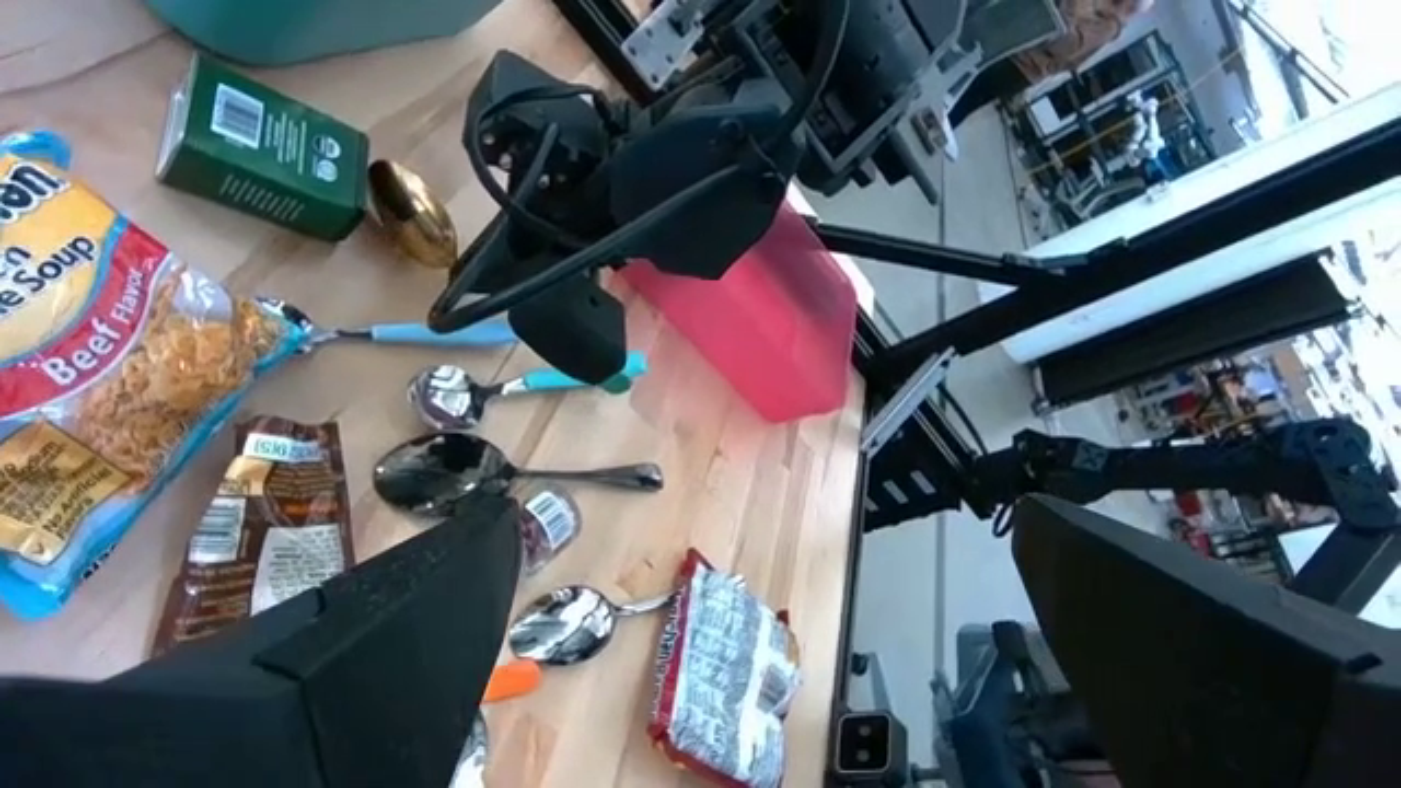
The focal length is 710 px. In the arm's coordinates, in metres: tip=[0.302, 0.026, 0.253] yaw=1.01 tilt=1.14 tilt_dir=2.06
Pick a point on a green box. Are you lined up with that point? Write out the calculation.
Green box: at (261, 147)
Where the gripper would land, going straight down: (214, 709)
Gap right in the picture ≈ -0.066 m, ignoring height (the point only appears right of the landing spot because of the viewpoint)
Gap up in the picture ≈ 0.233 m
Picture right, in the arm's axes = (cos(yaw), sin(yaw)) = (cos(1.01), sin(1.01)) = (0.532, 0.847)
Picture up, in the arm's axes = (-sin(yaw), cos(yaw)) = (-0.847, 0.532)
Move = gap right × picture right + gap up × picture up = -0.066 × (0.532, 0.847) + 0.233 × (-0.847, 0.532) = (-0.232, 0.068) m
Goal = tip + move = (0.302, 0.026) + (-0.232, 0.068) = (0.070, 0.094) m
Distance to move = √((-0.232)² + 0.068²) = 0.242 m
Lined up (within 0.02 m)? 0.242 ≥ 0.02, so no
